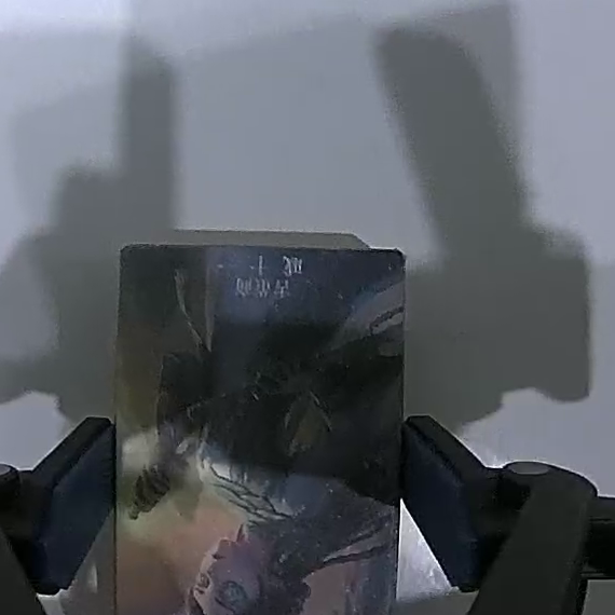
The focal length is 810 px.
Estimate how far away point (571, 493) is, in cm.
9.5
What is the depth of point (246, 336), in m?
0.14
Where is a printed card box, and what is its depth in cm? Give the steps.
Pixel: (261, 452)
Opposite edges: (120, 449), (397, 454)
Span in the image = sqrt((397 - 120)^2 + (454 - 449)^2) = 277 px
Physical span: about 4.9 cm
Depth = focal length * physical span / span in the image = 810 * 4.9 / 277 = 14.3 cm
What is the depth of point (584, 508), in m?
0.09
